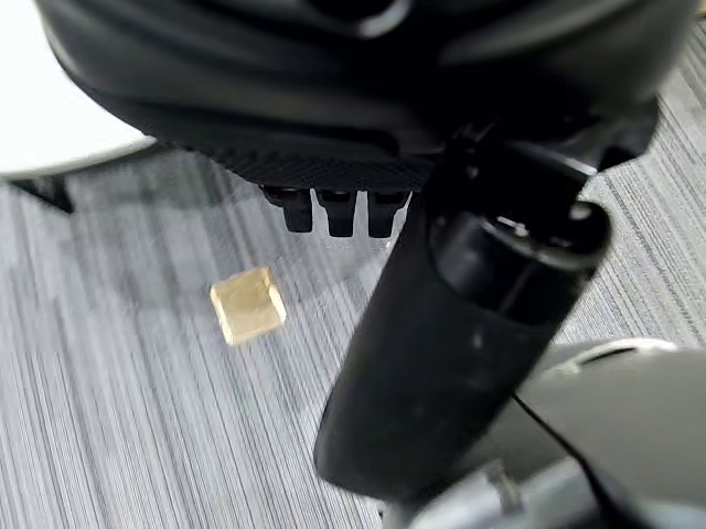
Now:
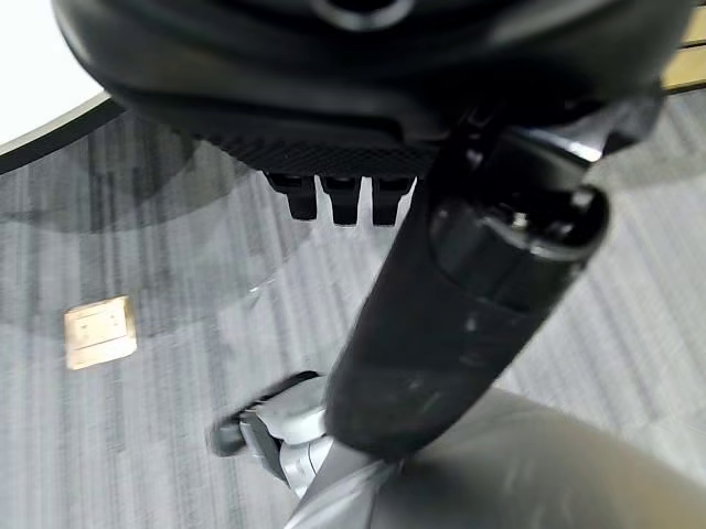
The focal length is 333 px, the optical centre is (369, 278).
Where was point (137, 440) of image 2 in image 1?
[314, 400]
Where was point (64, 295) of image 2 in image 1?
[201, 273]
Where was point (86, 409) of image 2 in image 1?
[256, 378]
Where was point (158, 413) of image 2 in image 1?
[327, 373]
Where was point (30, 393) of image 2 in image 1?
[194, 371]
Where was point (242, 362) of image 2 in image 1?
hidden
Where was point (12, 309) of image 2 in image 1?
[151, 292]
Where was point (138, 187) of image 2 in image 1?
hidden
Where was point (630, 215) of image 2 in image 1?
out of view
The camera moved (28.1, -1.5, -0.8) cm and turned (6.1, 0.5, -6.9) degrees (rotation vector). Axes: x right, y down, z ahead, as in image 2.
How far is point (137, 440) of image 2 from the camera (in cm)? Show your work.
Match in image 1: (314, 400)
Lens distortion: small
With the camera's turn undone = (314, 400) rotated by (-6.1, -0.5, 6.9) degrees = (291, 434)
Shift in x = 291 - 137 = 154 px
Pixels from centre = 291 - 369 = -78 px
Depth = (focal length · move right - pixels from centre · move ahead) / shift = (333 · 28.1 - (-78) · (-0.8)) / 154 = (9357.3 - 62.4) / 154 = 9294.9 / 154 = 60.4 cm
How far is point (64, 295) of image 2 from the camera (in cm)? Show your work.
Match in image 1: (201, 273)
Lens distortion: small
With the camera's turn undone = (201, 273) rotated by (-6.1, -0.5, 6.9) degrees = (197, 288)
Shift in x = 197 - 64 = 133 px
Pixels from centre = 197 - 369 = -172 px
Depth = (focal length · move right - pixels from centre · move ahead) / shift = (333 · 28.1 - (-172) · (-0.8)) / 133 = (9357.3 - 137.6) / 133 = 9219.7 / 133 = 69.3 cm
